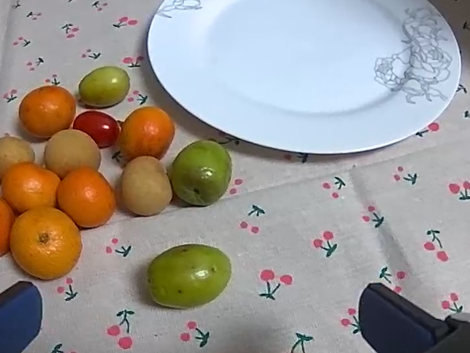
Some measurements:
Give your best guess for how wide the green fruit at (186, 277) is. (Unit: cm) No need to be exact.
4
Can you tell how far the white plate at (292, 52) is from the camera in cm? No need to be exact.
31
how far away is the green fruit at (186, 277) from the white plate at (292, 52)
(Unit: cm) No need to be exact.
18
